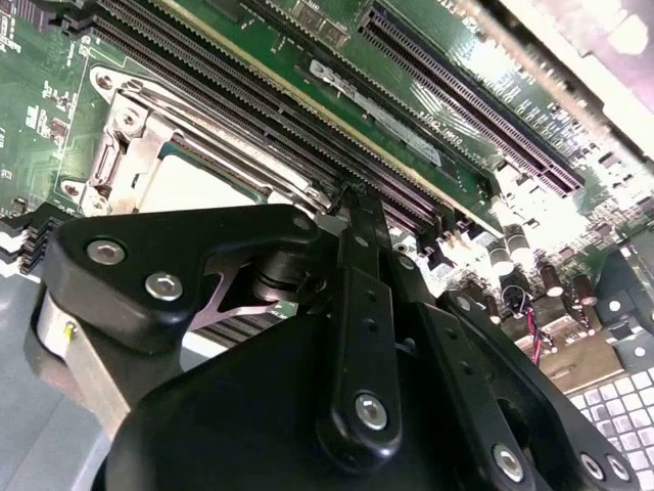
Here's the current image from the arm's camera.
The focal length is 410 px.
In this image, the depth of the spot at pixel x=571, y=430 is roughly 3.4 inches.
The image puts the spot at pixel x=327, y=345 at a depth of 3.2 inches.
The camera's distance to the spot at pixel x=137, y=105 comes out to 5.3 inches.
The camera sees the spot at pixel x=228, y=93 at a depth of 5.3 inches.
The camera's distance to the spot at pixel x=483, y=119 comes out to 4.8 inches.
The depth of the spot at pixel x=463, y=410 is 2.9 inches.
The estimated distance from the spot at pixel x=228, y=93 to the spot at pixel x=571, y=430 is 5.2 inches.
